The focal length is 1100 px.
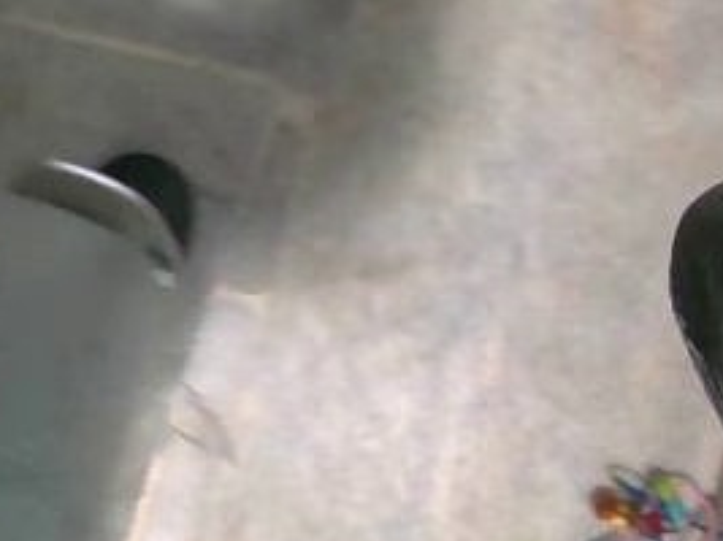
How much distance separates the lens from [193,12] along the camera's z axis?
0.62 metres

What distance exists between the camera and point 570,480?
68.6 centimetres

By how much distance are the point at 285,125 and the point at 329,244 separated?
7.3 cm

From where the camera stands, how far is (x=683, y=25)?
2.191 ft

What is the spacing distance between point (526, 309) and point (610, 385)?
2.64 inches

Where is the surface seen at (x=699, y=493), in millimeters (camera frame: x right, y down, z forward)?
(193, 127, 693)

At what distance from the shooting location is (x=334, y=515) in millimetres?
668

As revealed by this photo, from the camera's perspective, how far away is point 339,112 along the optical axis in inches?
25.17

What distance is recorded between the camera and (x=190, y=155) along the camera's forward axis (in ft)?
2.06

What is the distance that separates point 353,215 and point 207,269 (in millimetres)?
90

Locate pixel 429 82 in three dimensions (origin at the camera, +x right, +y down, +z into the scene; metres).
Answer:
(0.038, -0.110, 0.646)

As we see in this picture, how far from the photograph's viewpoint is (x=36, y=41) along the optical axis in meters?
0.60

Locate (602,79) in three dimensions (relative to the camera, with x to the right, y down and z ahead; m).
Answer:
(0.139, -0.113, 0.664)

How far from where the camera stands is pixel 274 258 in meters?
0.64

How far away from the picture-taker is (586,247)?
67.3cm
